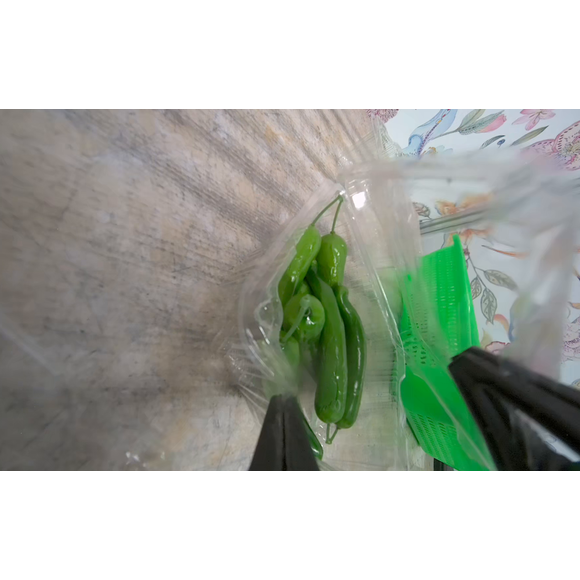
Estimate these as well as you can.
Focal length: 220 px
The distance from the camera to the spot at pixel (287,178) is 0.197m.
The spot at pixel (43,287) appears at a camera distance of 0.078m.
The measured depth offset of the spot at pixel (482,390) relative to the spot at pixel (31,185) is 0.029m.
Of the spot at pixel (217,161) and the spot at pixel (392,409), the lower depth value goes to the spot at pixel (217,161).
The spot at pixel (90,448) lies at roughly 0.083m from the camera.
